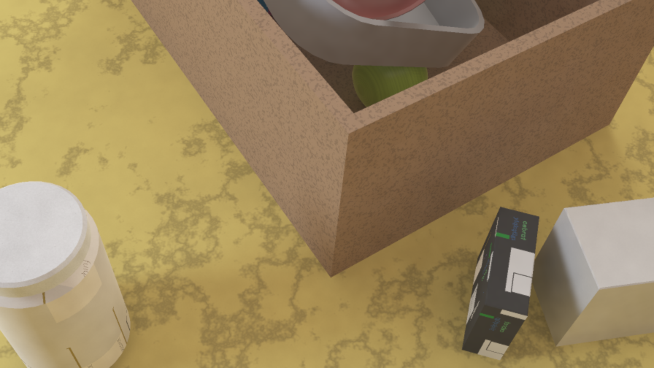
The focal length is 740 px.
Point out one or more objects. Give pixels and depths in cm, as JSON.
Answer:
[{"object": "box", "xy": [501, 284], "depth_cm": 47.8}]

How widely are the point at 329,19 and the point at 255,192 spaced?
16.3cm

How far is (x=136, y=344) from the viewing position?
517mm

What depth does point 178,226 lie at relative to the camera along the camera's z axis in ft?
1.888

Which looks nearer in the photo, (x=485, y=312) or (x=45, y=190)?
(x=45, y=190)

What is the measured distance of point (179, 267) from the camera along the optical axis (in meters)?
0.555

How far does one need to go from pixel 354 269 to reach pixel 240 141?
14.3 cm

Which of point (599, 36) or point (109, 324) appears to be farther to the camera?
point (599, 36)

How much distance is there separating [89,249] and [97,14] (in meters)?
0.363

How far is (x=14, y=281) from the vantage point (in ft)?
1.271

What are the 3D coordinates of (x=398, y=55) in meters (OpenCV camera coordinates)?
(0.055, -0.099, 0.569)

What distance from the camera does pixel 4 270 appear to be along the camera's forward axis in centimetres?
39.1

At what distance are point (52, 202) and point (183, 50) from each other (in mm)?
257

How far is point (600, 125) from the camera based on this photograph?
65.2cm

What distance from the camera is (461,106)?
1.553 ft

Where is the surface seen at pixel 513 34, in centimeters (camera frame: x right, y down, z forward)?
(17.9, -14.3, 70.6)

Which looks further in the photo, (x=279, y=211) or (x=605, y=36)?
(x=279, y=211)

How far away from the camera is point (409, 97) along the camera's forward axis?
43.8cm
